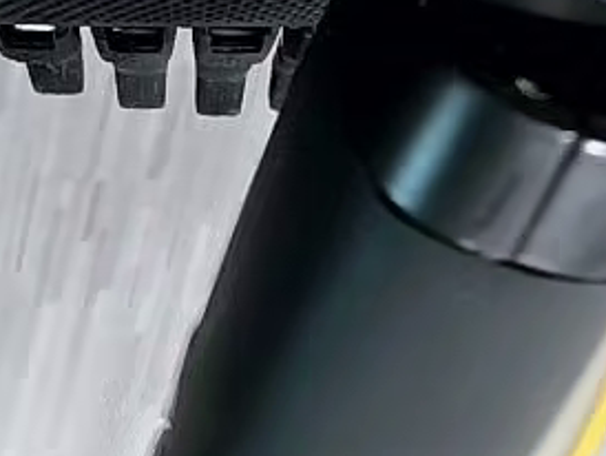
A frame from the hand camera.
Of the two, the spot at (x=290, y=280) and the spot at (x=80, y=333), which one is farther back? Probably the spot at (x=80, y=333).
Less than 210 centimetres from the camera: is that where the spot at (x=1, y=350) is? yes
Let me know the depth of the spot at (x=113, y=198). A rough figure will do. The spot at (x=113, y=198) sits about 99 centimetres away.
